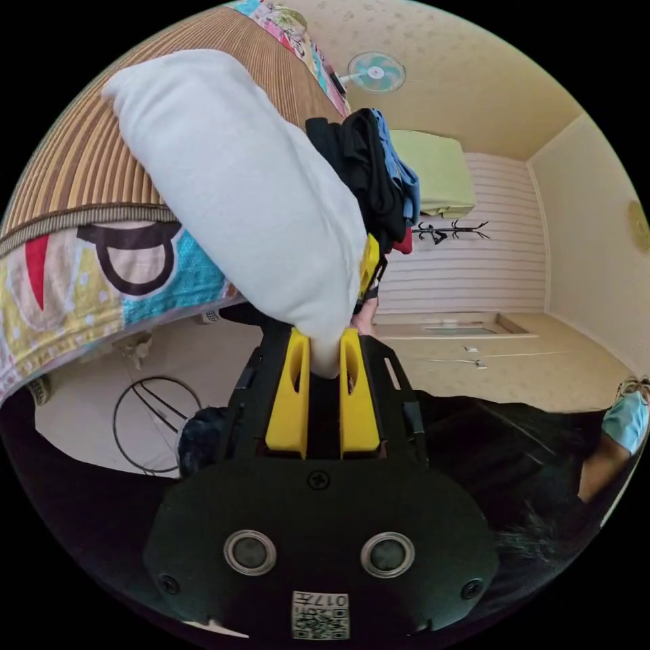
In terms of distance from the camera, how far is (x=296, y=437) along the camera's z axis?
0.208 ft

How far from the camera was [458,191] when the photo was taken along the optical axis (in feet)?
5.14

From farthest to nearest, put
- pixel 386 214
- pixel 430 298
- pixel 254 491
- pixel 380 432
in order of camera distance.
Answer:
pixel 430 298 → pixel 386 214 → pixel 380 432 → pixel 254 491

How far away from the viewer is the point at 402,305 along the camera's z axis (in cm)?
290.3

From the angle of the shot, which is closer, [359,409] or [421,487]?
[421,487]

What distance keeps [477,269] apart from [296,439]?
3290 millimetres

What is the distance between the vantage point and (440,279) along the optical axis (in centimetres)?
253.0

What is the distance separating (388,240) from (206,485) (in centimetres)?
61.7

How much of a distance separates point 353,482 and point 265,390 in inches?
2.04

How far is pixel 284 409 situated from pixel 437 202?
261.6 cm

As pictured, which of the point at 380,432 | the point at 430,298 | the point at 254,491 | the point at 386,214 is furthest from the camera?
the point at 430,298

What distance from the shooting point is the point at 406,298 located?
9.295ft

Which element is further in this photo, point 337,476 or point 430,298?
point 430,298

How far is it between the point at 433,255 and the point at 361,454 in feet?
9.91

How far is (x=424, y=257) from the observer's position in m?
2.46

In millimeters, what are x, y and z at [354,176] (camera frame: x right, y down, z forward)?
(66, -383, 378)

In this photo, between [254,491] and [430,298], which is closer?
[254,491]

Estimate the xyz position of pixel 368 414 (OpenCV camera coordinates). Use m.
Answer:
(0.016, 0.034, 0.072)

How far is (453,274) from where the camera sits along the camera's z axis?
7.951 feet

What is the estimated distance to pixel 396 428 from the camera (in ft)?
0.22

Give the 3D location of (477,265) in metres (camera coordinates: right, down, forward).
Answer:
(2.227, -0.985, 2.232)

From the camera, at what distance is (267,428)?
66mm

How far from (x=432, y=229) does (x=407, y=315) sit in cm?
137.1
